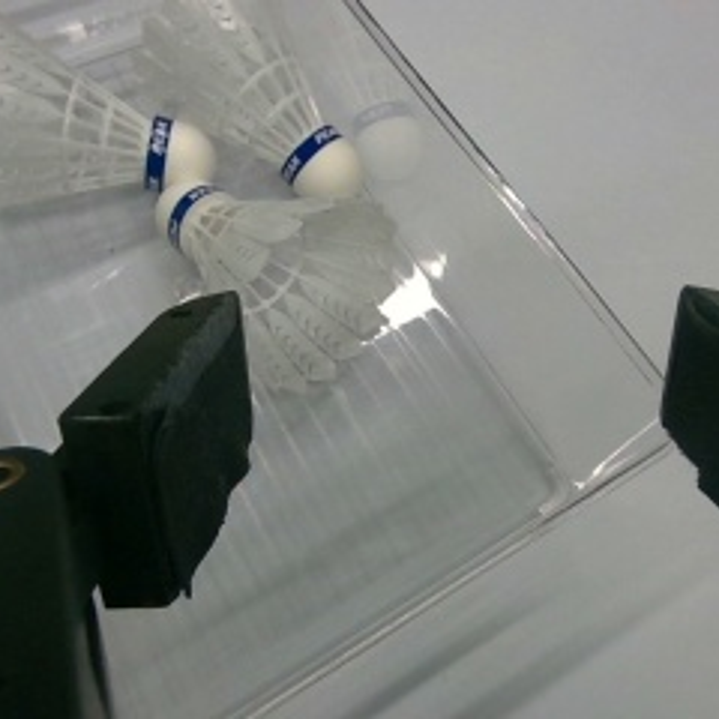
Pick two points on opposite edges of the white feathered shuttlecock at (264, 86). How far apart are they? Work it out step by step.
Actual size ≈ 3.4 cm
Edge pixels: (229, 139), (286, 54)
Apparent size = sqrt((286 - 229)^2 + (139 - 54)^2) = 102 px
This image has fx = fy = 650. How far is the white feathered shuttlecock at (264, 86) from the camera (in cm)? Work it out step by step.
Depth = focal length * actual size / apparent size = 650 * 3.4 / 102 = 21.7 cm
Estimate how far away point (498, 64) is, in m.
0.288
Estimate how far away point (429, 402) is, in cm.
22.1
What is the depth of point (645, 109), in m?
0.284
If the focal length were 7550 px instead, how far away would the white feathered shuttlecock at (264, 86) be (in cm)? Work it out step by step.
Depth = focal length * actual size / apparent size = 7550 * 3.4 / 102 = 251.7 cm
